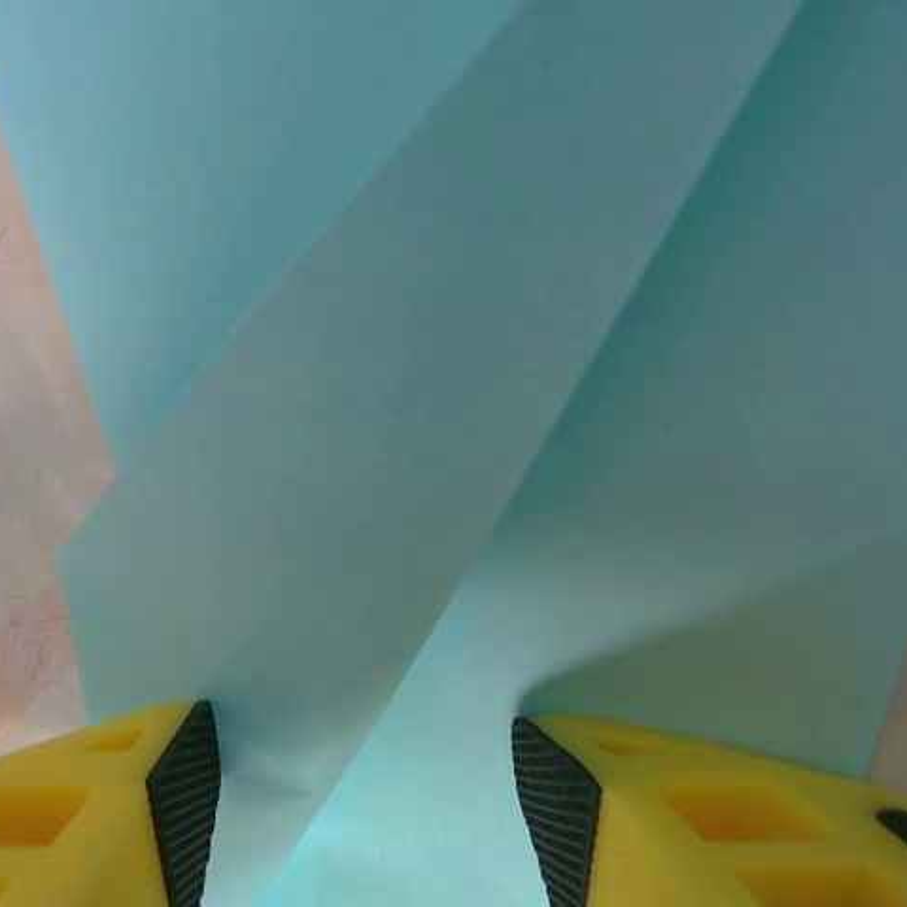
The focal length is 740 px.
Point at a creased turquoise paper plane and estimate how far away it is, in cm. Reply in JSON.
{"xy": [269, 565], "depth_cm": 8.7}
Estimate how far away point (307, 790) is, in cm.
10.9
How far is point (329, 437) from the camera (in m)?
0.078
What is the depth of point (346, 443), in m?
0.078
